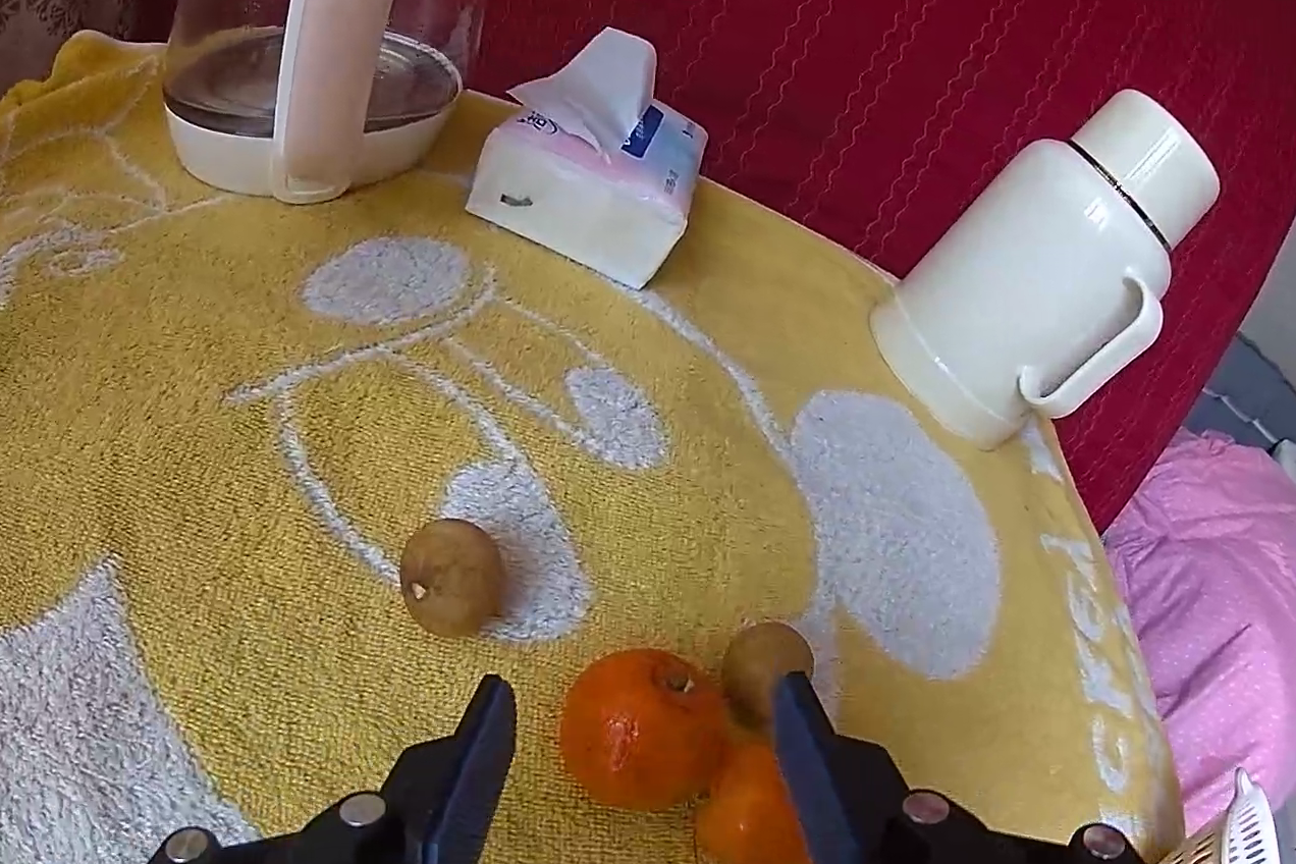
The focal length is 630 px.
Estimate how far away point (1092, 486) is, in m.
0.92
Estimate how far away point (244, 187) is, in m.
0.19
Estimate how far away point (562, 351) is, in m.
0.22
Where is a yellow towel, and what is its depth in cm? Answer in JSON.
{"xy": [149, 426], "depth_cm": 13.2}
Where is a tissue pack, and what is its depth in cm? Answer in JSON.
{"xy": [596, 169], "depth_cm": 22.4}
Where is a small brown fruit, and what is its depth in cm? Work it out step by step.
Location: (448, 559)
Endpoints: (452, 519), (452, 636)
Size in pixels = 636 - 519 = 117 px
Real size: about 2.8 cm
Depth = focal length * real size / size in pixels = 630 * 2.8 / 117 = 15.1 cm
